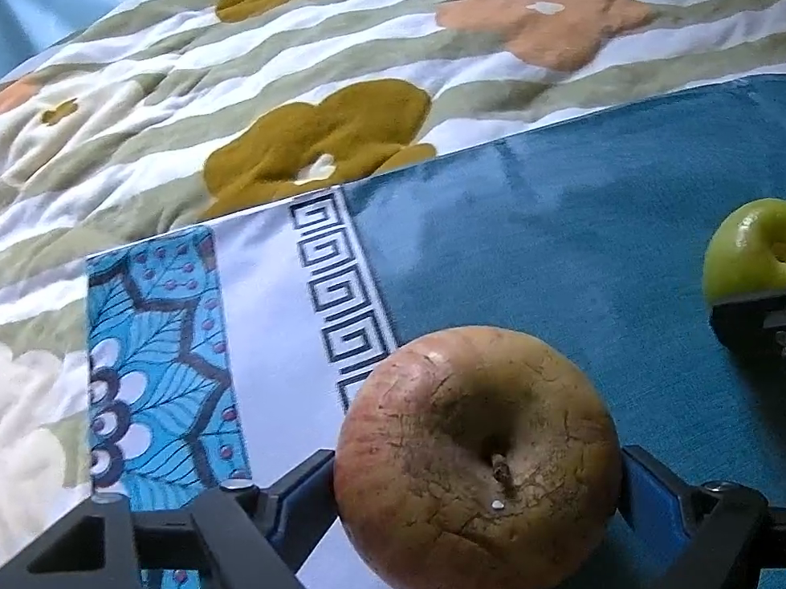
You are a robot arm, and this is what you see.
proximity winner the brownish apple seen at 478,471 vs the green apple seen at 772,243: the brownish apple
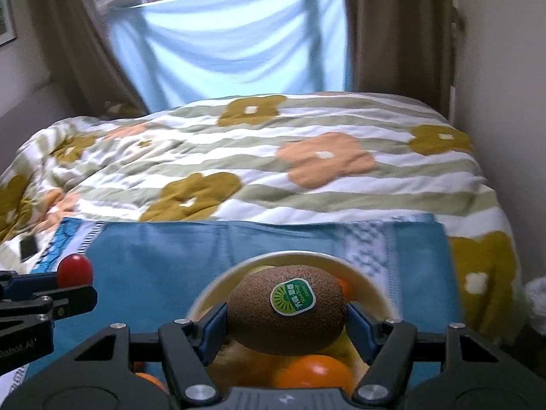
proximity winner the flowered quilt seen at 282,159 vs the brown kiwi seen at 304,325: the brown kiwi
